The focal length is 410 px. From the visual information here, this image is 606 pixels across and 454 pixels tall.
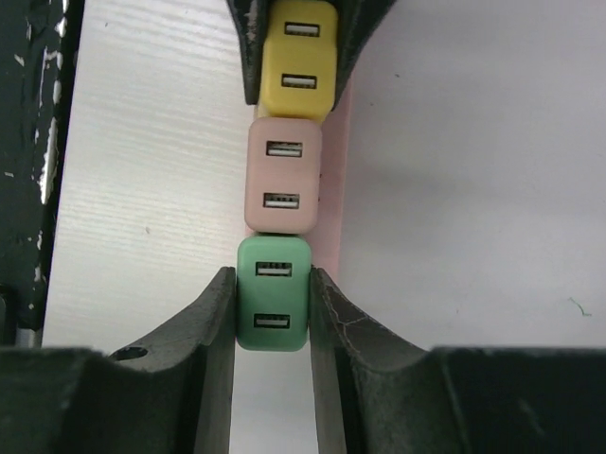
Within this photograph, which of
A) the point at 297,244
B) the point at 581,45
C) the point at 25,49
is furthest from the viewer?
the point at 581,45

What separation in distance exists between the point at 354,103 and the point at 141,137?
0.388ft

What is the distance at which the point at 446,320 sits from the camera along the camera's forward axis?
0.807ft

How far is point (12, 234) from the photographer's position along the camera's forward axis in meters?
0.221

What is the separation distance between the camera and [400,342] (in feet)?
0.267

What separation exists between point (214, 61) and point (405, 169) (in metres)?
0.120

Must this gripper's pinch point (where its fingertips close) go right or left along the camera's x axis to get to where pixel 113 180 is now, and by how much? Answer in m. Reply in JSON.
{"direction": "left", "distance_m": 0.095}

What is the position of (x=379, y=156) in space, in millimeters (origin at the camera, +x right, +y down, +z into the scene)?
(42, -39, 230)

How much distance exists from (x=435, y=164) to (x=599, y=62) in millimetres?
103

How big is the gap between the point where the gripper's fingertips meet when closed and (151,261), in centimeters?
11.1

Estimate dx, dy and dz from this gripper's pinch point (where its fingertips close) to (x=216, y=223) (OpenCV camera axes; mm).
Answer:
(-38, -19, 80)

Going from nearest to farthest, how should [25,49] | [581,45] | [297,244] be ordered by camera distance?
1. [297,244]
2. [25,49]
3. [581,45]

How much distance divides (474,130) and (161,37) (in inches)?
7.00

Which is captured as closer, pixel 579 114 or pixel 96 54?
pixel 96 54

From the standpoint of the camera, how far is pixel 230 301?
11.2 centimetres

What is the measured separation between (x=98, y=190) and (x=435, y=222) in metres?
0.191

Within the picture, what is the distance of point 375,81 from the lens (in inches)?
8.83

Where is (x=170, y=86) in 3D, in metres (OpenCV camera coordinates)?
(-0.072, -0.076, 0.217)

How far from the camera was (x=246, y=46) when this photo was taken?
14.1 centimetres

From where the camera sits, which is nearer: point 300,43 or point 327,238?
point 300,43

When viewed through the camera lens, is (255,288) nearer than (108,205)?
Yes

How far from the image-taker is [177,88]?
0.714 ft

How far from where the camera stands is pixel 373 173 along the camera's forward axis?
0.231m

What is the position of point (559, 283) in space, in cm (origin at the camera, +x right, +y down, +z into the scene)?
(14.9, 3.3, 24.8)

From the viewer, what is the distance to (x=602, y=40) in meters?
0.230

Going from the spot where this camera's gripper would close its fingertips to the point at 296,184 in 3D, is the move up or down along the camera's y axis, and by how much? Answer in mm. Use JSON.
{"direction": "up", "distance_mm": 31}

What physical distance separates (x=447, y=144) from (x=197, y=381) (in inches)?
8.12
